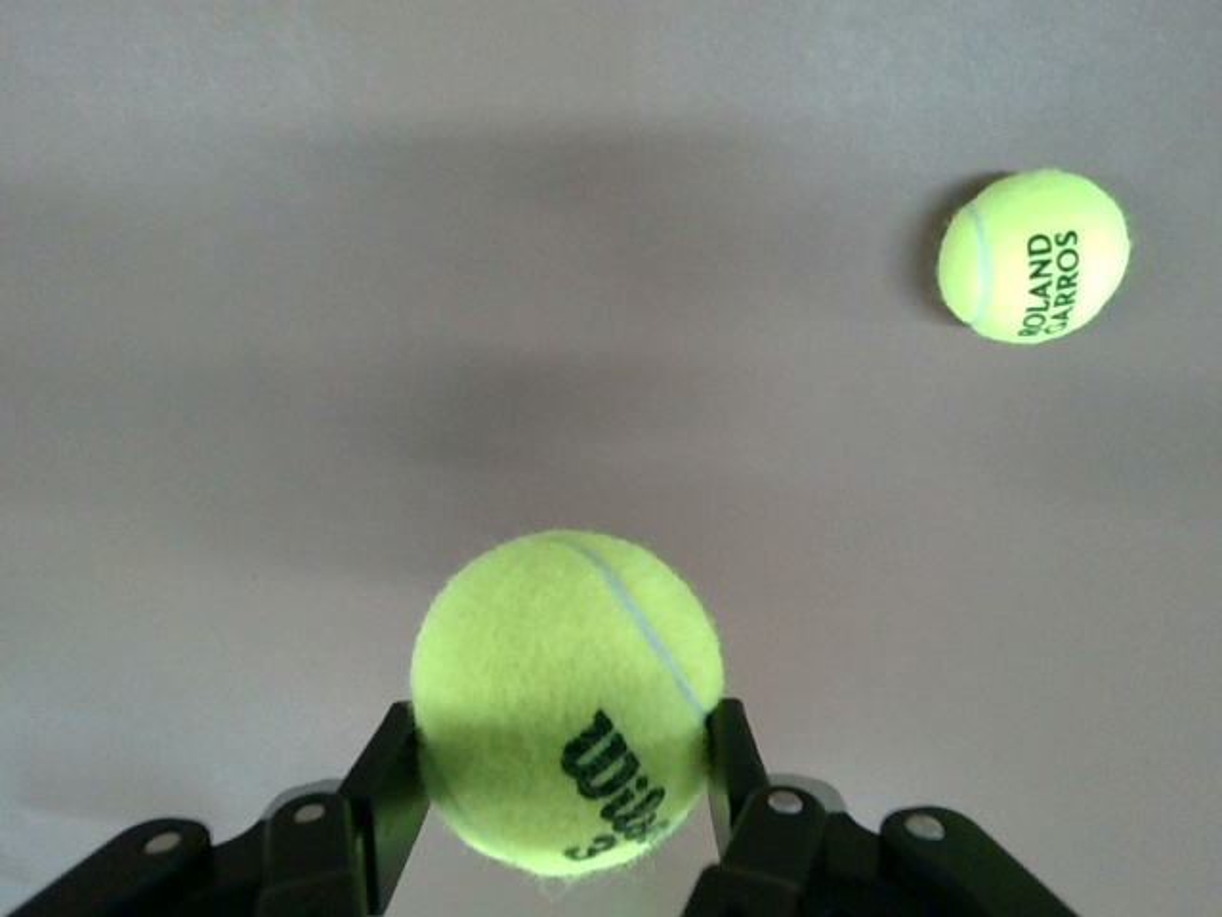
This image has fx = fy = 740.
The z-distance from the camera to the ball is 12 centimetres.
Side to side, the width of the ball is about 6 centimetres.
